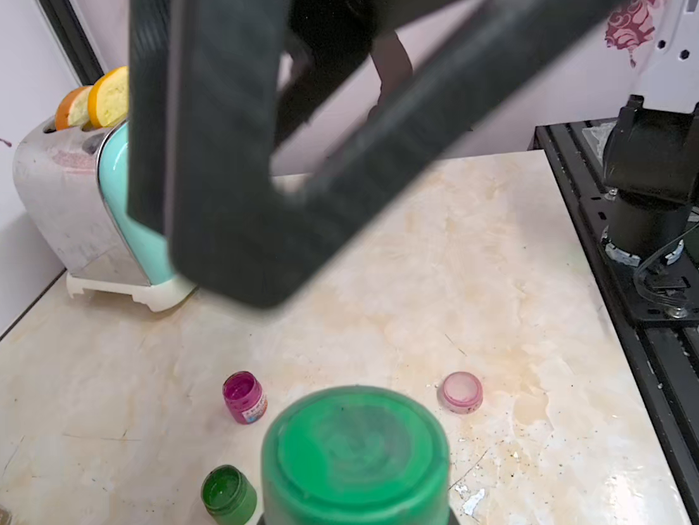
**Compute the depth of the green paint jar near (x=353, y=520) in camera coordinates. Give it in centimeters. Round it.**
6

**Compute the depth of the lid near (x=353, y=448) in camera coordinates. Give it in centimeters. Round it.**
7

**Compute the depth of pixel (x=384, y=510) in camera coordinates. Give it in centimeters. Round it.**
6

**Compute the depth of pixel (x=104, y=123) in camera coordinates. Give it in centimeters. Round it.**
48

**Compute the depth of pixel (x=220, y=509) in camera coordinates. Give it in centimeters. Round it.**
29

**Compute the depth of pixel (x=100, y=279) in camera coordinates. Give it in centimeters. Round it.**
52

